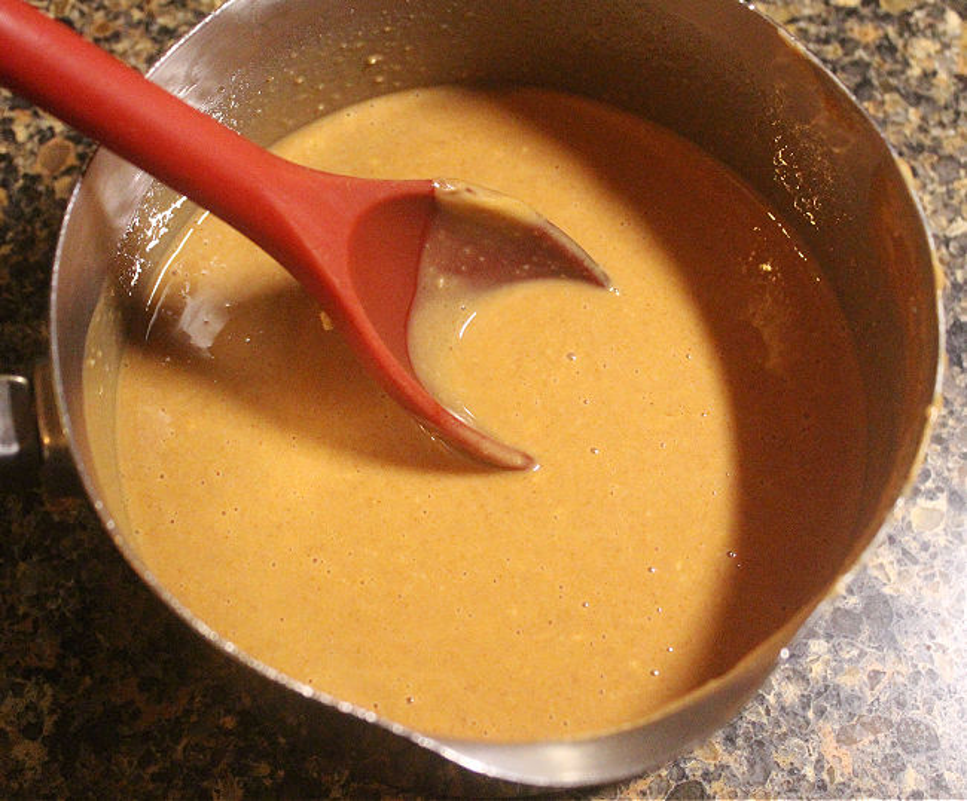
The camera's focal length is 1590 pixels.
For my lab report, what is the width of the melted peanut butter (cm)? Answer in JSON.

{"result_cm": 15.0}

